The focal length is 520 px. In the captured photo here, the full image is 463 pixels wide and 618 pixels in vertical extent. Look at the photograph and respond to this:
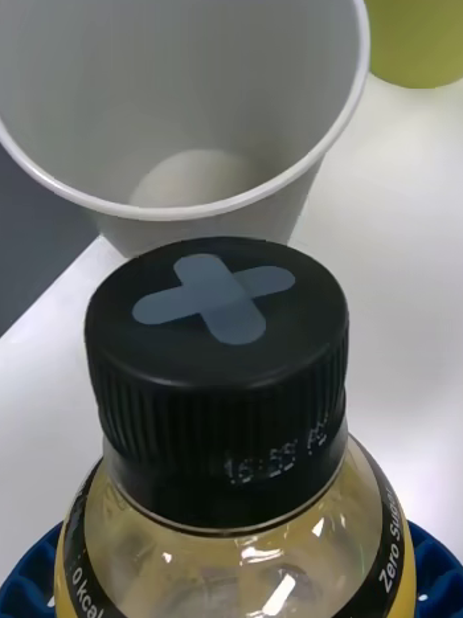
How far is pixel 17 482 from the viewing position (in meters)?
0.431

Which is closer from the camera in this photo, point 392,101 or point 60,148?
point 60,148

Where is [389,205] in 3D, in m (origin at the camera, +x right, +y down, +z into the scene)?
(0.151, -0.098, 0.498)

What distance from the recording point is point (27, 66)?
32.0 cm

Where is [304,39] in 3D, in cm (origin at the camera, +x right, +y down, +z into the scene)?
(4.7, -17.2, 34.2)

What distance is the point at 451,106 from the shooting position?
529mm

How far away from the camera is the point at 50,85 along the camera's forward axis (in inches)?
13.61

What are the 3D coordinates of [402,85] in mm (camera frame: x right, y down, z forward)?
(173, -225, 536)

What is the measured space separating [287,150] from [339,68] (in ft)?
0.428

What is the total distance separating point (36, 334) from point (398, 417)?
32.8 centimetres

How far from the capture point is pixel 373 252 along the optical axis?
1.589 feet

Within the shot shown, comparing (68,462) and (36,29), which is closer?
(36,29)

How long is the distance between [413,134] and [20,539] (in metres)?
0.516

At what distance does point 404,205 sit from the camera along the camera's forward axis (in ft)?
1.633

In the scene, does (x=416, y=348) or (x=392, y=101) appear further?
(x=392, y=101)

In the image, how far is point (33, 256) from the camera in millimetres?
486

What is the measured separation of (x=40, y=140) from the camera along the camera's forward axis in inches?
12.97

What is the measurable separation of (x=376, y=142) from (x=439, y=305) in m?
0.175

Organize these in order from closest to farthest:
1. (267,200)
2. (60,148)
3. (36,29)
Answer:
(267,200) → (36,29) → (60,148)

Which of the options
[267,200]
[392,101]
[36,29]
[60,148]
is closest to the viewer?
[267,200]

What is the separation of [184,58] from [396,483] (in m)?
0.381

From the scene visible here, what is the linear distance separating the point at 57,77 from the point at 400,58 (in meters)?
0.325

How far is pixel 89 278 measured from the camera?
1.563 feet
